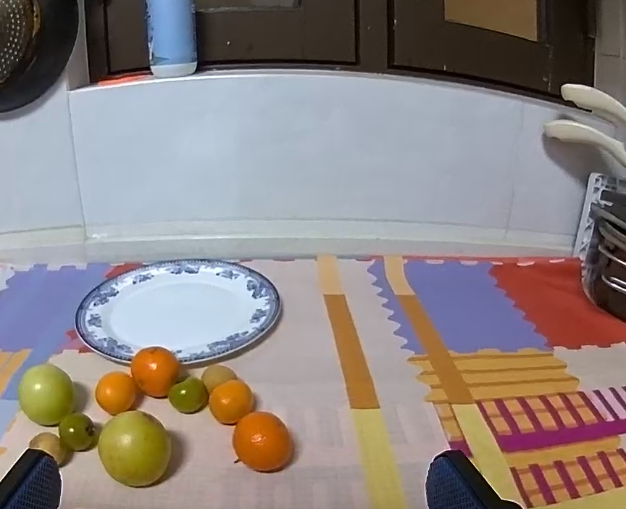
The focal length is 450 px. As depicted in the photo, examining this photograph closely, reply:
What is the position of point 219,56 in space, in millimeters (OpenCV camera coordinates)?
(-115, -270, 551)

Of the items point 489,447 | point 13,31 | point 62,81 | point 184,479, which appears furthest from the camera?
point 62,81

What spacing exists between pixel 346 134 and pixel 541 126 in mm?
283

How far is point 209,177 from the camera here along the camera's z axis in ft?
1.791

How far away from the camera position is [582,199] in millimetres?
601

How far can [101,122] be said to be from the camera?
0.500m

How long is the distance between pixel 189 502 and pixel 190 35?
50.1cm

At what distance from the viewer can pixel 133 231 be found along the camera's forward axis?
22.11 inches

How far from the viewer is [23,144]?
494 mm

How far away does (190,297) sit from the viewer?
493 millimetres

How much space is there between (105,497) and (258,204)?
40.3 centimetres

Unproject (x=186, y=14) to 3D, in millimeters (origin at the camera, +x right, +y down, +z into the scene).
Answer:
(-140, -299, 474)

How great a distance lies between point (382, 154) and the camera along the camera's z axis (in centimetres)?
55.6

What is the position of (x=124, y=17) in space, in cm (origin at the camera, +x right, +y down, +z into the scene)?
(-23.9, -33.5, 51.0)

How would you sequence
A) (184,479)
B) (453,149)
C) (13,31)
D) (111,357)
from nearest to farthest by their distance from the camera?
1. (184,479)
2. (111,357)
3. (13,31)
4. (453,149)

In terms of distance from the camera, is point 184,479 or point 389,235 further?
point 389,235

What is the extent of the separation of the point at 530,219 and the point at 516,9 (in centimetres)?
32.2

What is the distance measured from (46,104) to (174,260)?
274 mm

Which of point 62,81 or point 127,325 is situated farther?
point 62,81

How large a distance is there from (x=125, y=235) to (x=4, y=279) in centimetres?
19.5

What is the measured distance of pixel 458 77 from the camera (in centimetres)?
58.6

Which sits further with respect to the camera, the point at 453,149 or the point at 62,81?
the point at 453,149

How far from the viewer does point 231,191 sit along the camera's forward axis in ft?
1.824
